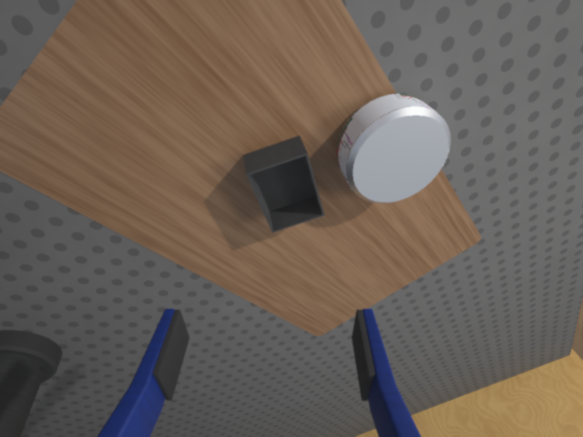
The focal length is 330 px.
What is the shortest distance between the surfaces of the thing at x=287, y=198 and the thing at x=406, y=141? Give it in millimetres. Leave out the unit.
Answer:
24
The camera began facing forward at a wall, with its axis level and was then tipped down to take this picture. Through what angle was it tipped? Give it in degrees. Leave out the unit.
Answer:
49
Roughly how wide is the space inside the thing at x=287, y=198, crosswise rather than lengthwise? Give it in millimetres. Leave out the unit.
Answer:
45
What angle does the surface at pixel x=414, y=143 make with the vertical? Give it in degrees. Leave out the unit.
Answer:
90
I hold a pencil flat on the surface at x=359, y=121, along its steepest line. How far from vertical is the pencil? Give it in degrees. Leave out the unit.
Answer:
0
